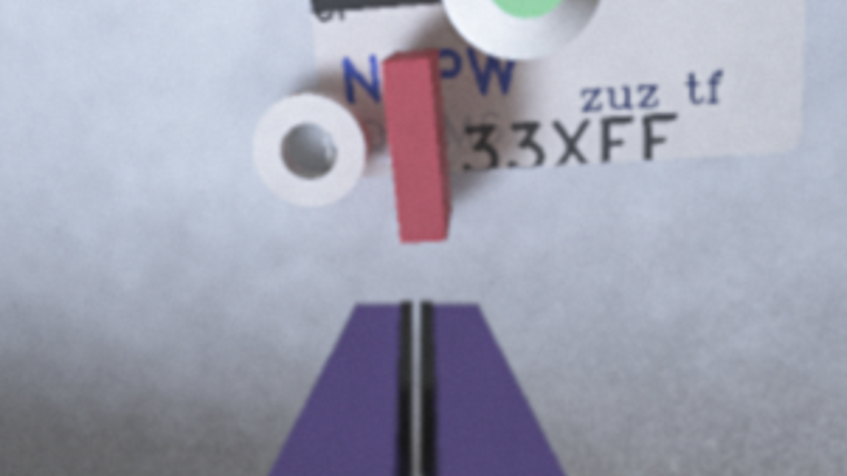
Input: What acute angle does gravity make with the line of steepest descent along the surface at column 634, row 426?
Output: roughly 90 deg
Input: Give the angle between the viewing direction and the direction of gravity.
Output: roughly 18 deg
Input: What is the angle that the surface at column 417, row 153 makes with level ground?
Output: roughly 0 deg
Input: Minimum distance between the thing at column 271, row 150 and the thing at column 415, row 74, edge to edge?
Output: roughly 19 mm
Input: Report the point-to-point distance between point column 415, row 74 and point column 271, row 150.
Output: roughly 103 mm
